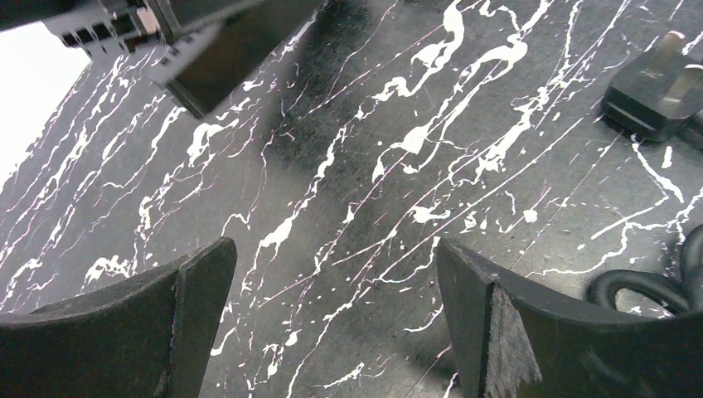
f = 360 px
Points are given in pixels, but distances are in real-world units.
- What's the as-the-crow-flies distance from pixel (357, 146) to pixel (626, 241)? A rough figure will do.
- 15 cm
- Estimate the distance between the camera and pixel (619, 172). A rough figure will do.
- 17 cm
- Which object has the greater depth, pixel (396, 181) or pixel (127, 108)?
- pixel (127, 108)
